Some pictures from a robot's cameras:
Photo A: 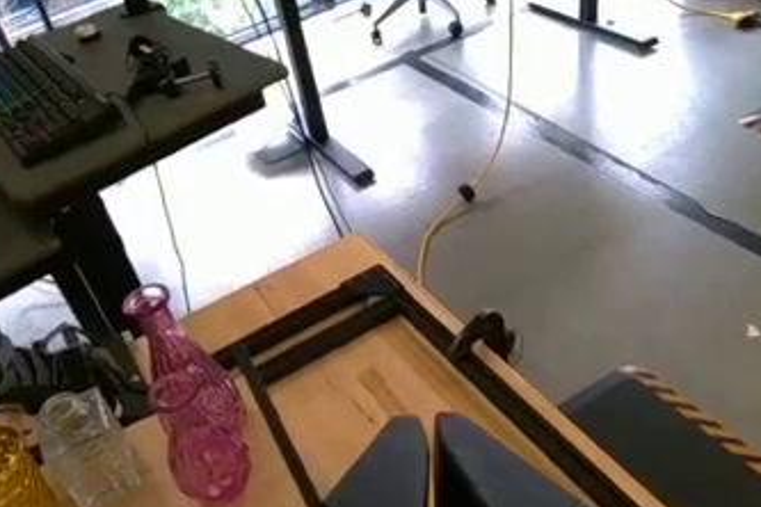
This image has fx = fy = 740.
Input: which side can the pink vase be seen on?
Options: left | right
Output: left
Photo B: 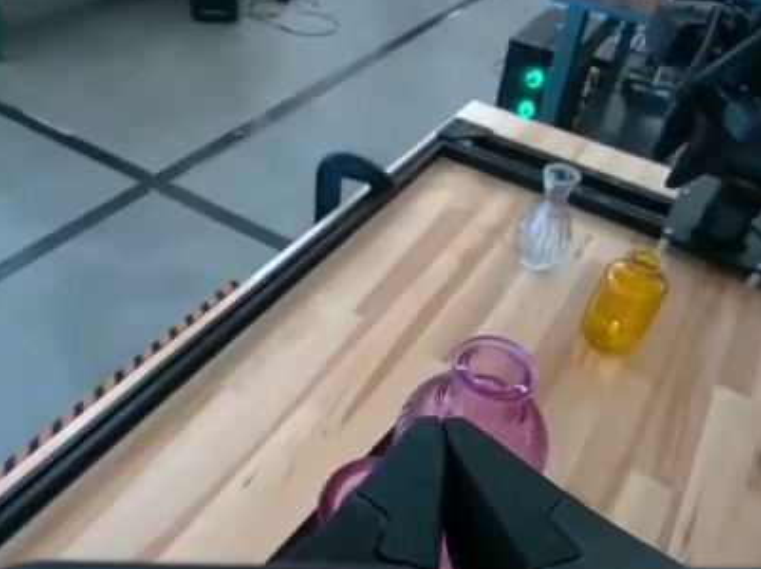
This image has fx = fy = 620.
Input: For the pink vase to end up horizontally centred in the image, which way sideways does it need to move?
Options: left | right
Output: left
